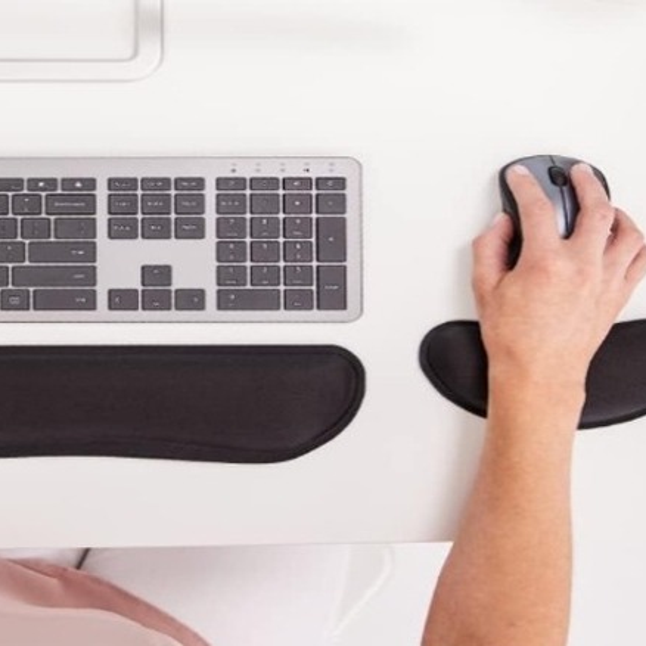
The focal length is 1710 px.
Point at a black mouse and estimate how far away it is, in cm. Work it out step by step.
Location: (552, 188)
Endpoints: (509, 263), (578, 160)
Apparent size = √((578 - 509)² + (263 - 160)²) = 124 px
Real size ≈ 7.1 cm
Depth = focal length × real size / apparent size = 1710 × 7.1 / 124 = 97.9 cm
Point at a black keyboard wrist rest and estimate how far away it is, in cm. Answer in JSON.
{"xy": [43, 400], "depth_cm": 97.7}
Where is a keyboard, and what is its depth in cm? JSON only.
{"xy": [9, 235], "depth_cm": 97.4}
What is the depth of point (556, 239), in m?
0.965
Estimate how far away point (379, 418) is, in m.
0.986
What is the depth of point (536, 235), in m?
0.964
